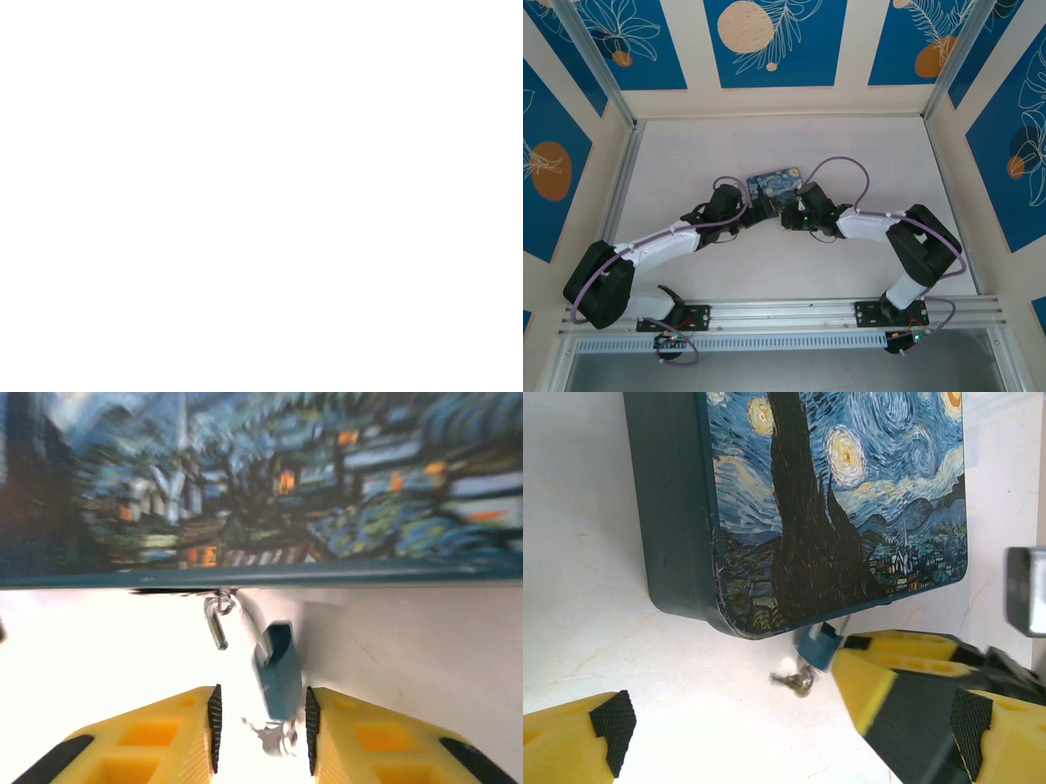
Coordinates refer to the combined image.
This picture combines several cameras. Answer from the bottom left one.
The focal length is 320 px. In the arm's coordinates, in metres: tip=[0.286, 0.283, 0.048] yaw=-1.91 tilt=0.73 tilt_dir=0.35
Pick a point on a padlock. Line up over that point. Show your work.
Padlock: pixel (278, 678)
Where the gripper would land: (278, 696)
Gap right in the image ≈ 0.002 m
Gap up in the image ≈ 0.006 m
Image right, in the arm's axes = (cos(yaw), sin(yaw)) = (cos(-1.91), sin(-1.91)) = (-0.333, -0.943)
Image up, in the arm's axes = (-sin(yaw), cos(yaw)) = (0.943, -0.333)
Move = gap right × image right + gap up × image up = 0.002 × (-0.333, -0.943) + 0.006 × (0.943, -0.333) = (0.005, -0.004) m
Target = tip + move = (0.286, 0.283) + (0.005, -0.004) = (0.291, 0.279) m
Length of the move = √(0.005² + (-0.004)²) = 0.006 m
Lined up to begin with (within 0.02 m)? 0.006 < 0.02, so yes
